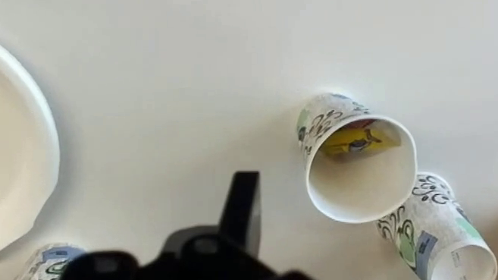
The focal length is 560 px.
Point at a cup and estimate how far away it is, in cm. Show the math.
Location: (443, 250)
Edges: (411, 268), (468, 219)
Size in the image = sqrt((468 - 411)**2 + (268 - 219)**2) = 75 px
Physical size ~ 6.6 cm
Distance from the camera = focal length * physical size / size in the image = 560 * 6.6 / 75 = 49.3 cm
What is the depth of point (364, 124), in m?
0.438
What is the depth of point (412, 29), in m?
0.500
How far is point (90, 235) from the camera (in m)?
0.512
